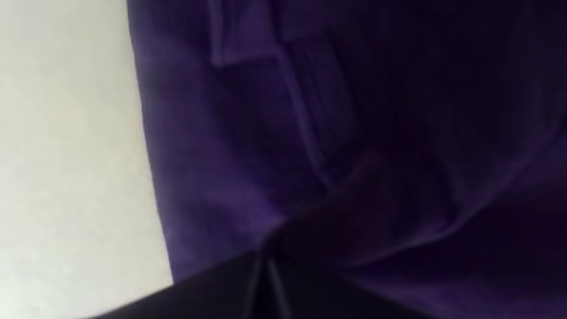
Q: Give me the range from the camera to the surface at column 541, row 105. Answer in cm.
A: around 17.5 cm
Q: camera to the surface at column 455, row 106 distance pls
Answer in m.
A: around 0.172 m
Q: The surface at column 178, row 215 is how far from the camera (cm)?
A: around 14.9 cm
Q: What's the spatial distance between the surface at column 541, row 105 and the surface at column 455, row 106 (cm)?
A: around 4.6 cm
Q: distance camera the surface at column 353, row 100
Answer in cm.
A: around 16.2 cm
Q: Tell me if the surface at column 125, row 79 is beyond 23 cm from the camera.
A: no
